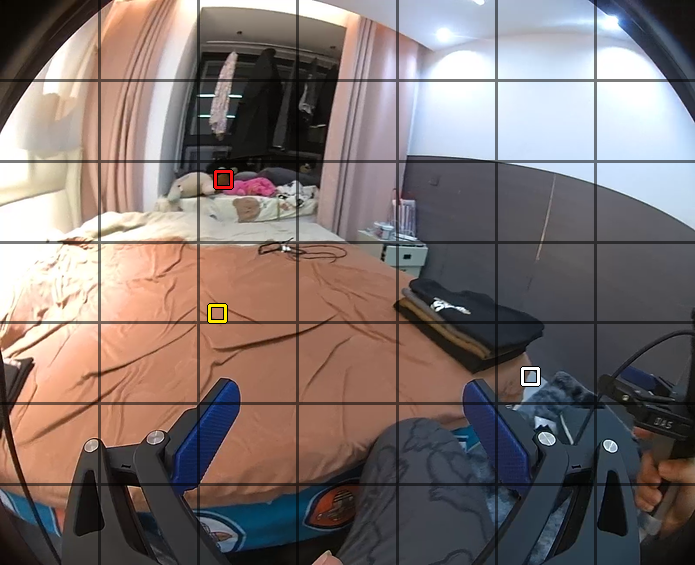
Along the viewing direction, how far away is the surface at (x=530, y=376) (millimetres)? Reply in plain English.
Along the camera's viewing axis, the surface at (x=530, y=376) is 1234 mm out.
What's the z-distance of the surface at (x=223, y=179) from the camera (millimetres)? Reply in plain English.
The z-distance from the camera to the surface at (x=223, y=179) is 1785 mm.
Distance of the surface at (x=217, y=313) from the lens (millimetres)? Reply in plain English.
The distance from the camera to the surface at (x=217, y=313) is 620 mm.
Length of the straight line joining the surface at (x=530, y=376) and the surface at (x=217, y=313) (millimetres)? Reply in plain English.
The Euclidean distance from the surface at (x=530, y=376) to the surface at (x=217, y=313) measures 1563 mm.
